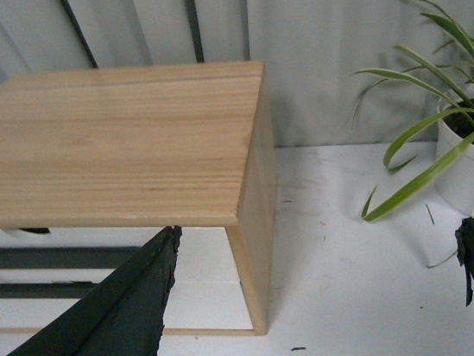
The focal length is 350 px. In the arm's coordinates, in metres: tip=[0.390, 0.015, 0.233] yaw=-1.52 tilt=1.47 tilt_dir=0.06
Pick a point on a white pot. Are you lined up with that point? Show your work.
White pot: at (459, 185)
Where the gripper would land, going straight down: below the image
Gap right in the image ≈ 0.224 m
Gap up in the image ≈ 0.284 m
Image right, in the arm's axes = (cos(yaw), sin(yaw)) = (cos(-1.52), sin(-1.52)) = (0.051, -0.999)
Image up, in the arm's axes = (-sin(yaw), cos(yaw)) = (0.999, 0.051)
Move = gap right * image right + gap up * image up = 0.224 * (0.051, -0.999) + 0.284 * (0.999, 0.051) = (0.295, -0.209) m
Target = tip + move = (0.390, 0.015) + (0.295, -0.209) = (0.685, -0.194) m
Length of the move = sqrt(0.295^2 + (-0.209)^2) = 0.362 m
Lined up (within 0.02 m)? 0.362 >= 0.02, so no
